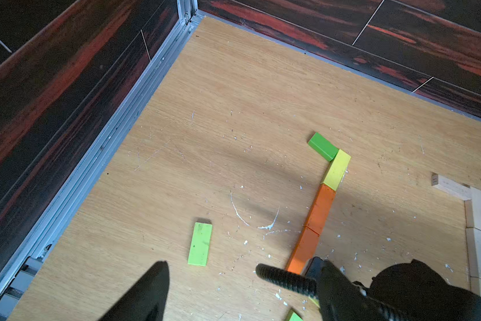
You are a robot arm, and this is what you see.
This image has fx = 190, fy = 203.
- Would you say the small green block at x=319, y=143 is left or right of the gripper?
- Right.
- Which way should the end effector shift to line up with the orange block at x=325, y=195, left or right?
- Right.
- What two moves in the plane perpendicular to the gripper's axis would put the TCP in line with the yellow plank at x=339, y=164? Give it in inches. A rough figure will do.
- Right by 8 inches, down by 4 inches.
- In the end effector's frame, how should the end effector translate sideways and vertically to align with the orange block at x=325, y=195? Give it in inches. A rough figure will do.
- Right by 7 inches, down by 6 inches.
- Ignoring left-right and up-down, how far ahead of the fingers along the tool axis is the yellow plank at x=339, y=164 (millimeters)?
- 299 millimeters.
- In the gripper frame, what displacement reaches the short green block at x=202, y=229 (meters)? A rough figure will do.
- Left by 0.06 meters, down by 0.16 meters, forward by 0.18 meters.
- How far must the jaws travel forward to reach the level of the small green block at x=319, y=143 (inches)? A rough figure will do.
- 13 inches.
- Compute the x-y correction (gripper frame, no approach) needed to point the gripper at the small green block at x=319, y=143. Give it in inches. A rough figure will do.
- Right by 7 inches, down by 3 inches.
